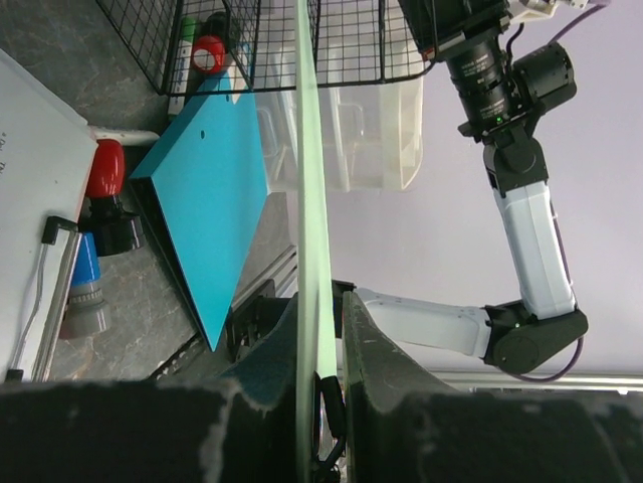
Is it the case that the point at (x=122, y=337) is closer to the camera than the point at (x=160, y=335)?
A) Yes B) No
A)
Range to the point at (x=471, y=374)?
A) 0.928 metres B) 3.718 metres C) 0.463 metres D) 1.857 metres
A)
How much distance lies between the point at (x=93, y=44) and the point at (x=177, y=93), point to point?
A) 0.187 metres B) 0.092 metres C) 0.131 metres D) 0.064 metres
B)
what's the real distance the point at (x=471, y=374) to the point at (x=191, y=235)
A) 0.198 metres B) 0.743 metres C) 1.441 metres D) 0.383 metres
B)
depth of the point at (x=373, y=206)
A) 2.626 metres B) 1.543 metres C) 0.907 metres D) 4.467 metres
C)
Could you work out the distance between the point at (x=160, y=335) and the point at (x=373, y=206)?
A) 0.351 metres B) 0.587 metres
B)
